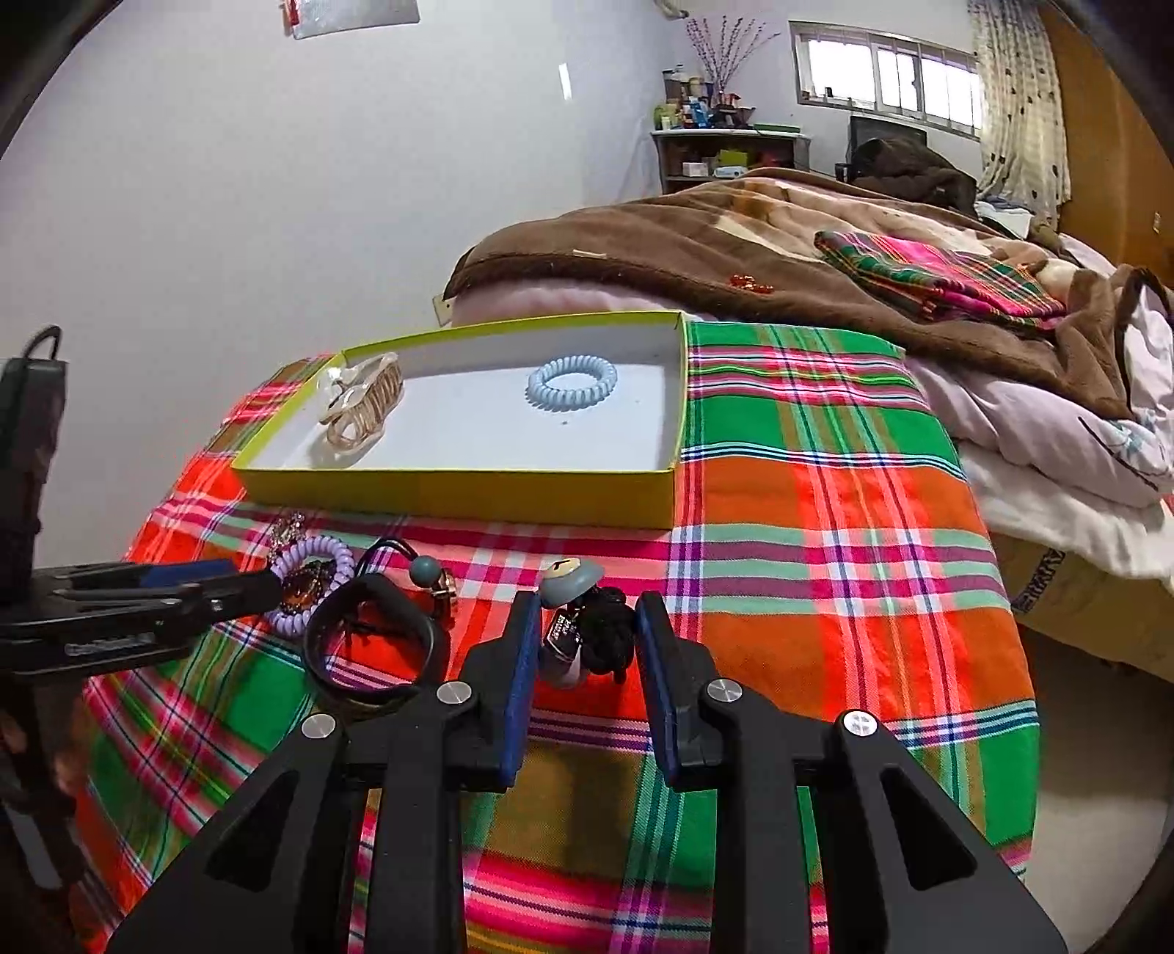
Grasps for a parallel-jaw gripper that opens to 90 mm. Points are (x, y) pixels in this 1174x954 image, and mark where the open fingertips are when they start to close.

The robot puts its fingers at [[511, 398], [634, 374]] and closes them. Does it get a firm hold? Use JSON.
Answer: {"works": true}

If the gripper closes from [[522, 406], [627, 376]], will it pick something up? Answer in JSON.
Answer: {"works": true}

